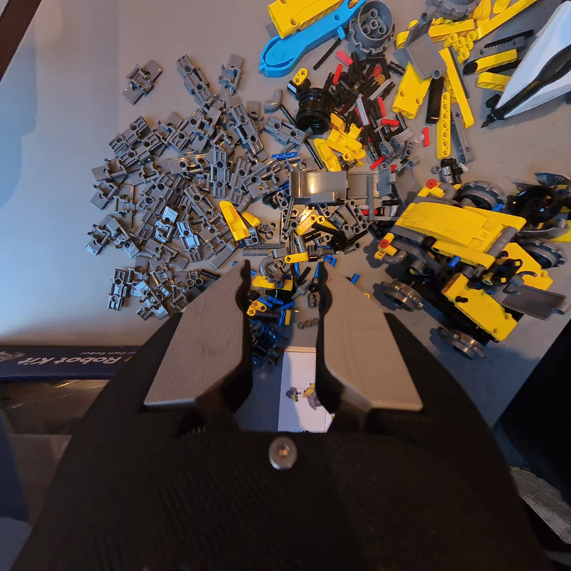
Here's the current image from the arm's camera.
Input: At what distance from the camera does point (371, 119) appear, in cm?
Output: 22.0cm.
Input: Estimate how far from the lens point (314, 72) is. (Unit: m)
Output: 0.216m.
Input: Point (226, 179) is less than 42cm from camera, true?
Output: Yes.
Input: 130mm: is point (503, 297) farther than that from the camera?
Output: Yes.
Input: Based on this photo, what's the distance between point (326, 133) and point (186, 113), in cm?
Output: 12.7cm.
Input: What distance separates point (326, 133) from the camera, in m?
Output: 0.223m.
